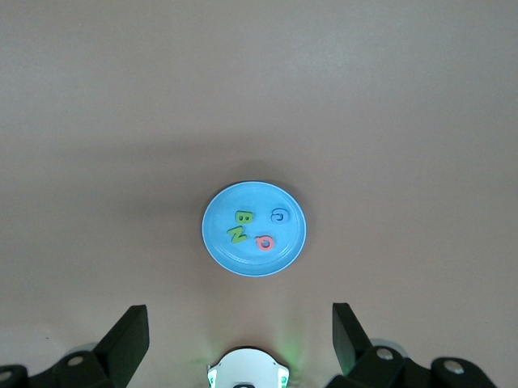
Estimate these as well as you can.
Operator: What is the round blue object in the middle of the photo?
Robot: A plate
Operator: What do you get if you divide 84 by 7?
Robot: 12
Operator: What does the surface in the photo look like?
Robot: A plain, smooth, greyish-beige surface
Operator: Tell me how much farther the gripper must advance to line up with the blue plate at (x=259, y=202). (Unit: cm)
Robot: 43.5
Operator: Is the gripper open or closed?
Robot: Open
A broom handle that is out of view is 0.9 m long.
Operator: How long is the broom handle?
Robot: 0.9 m
